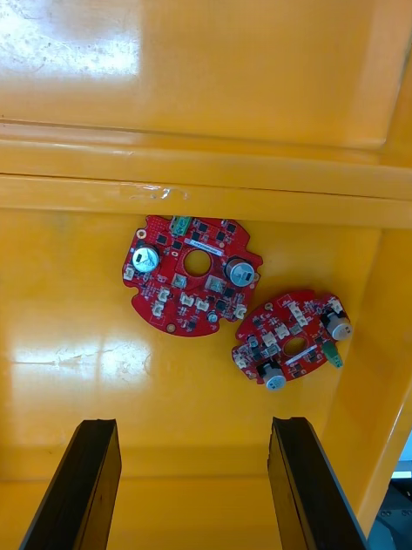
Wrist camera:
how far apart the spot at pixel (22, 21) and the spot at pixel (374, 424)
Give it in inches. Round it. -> The segment joining the spot at pixel (22, 21) and the spot at pixel (374, 424) has a length of 13 inches.
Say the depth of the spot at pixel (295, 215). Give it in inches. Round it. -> Seen from the camera, the spot at pixel (295, 215) lies at a depth of 7 inches.
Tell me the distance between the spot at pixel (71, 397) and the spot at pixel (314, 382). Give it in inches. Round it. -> The straight-line distance between the spot at pixel (71, 397) and the spot at pixel (314, 382) is 8 inches.
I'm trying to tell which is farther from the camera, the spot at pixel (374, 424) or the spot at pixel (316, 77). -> Seen from the camera, of the spot at pixel (374, 424) and the spot at pixel (316, 77) the further one is the spot at pixel (374, 424).
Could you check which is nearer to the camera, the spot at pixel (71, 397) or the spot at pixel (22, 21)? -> In the depth comparison of the spot at pixel (71, 397) and the spot at pixel (22, 21), the closer one is the spot at pixel (22, 21).
